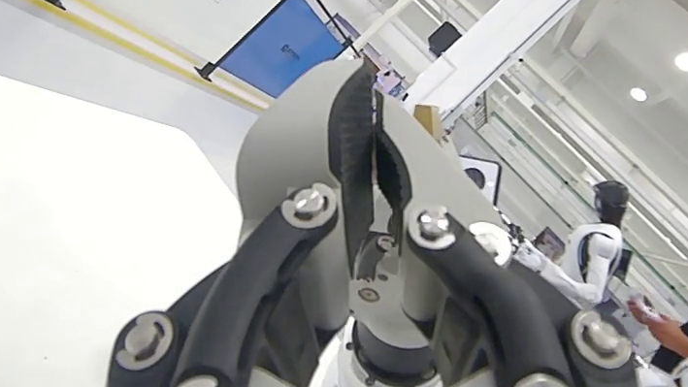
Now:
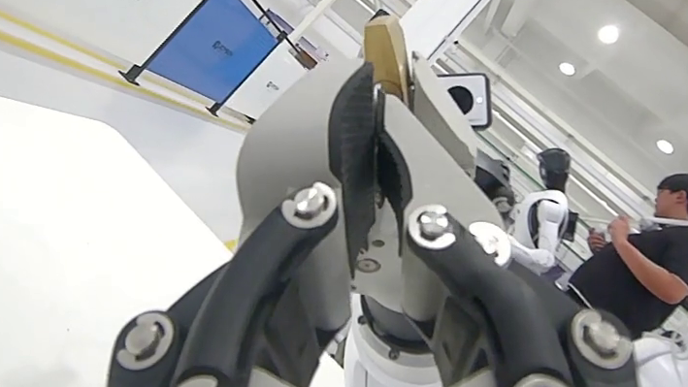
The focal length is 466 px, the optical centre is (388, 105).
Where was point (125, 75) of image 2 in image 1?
[200, 71]
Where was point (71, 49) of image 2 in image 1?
[155, 44]
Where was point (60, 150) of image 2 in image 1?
[143, 155]
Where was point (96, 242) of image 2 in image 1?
[166, 242]
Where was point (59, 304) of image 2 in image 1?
[133, 295]
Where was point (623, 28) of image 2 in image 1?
out of view
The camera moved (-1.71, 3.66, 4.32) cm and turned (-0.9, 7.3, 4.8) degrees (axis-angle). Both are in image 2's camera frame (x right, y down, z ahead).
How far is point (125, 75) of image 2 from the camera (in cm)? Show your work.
Match in image 1: (200, 71)
Lens distortion: small
Without the rotation = (200, 71) rotated by (0.9, -7.3, -4.8) degrees = (124, 81)
Disparity in y = 81 - 75 = 6 px, too small to triangulate
Estimated depth ≈ 323.0 cm
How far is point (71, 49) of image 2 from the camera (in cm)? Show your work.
Match in image 1: (155, 44)
Lens distortion: too large to triangulate
Estimated depth ≈ 276.1 cm
